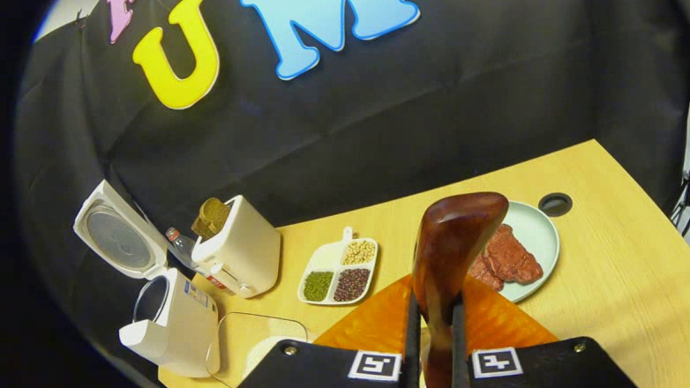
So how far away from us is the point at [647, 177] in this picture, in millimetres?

373 millimetres

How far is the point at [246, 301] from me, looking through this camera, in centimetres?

58 centimetres

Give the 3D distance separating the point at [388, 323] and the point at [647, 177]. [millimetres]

722 millimetres

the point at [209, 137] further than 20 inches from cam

Yes

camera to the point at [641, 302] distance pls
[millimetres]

157 millimetres

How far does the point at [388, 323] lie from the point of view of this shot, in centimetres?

10 centimetres

